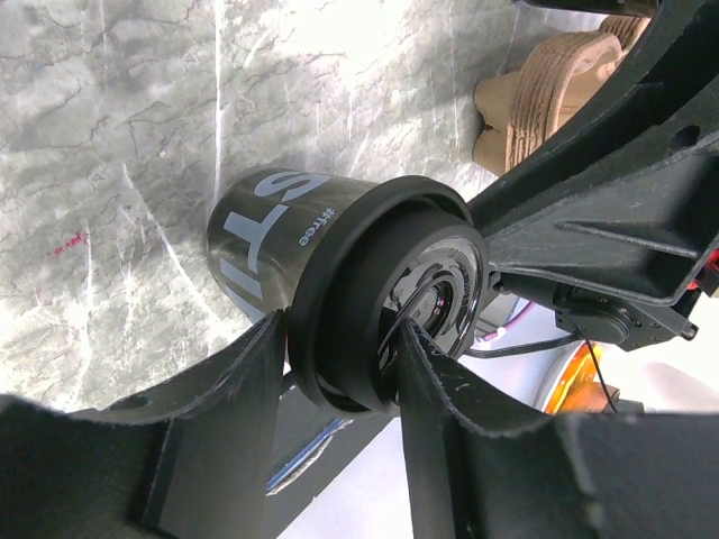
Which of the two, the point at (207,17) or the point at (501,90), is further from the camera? point at (501,90)
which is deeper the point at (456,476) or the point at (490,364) point at (490,364)
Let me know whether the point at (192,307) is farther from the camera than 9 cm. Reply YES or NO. YES.
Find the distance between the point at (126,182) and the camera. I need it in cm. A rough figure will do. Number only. 17
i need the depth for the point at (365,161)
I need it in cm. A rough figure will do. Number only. 25
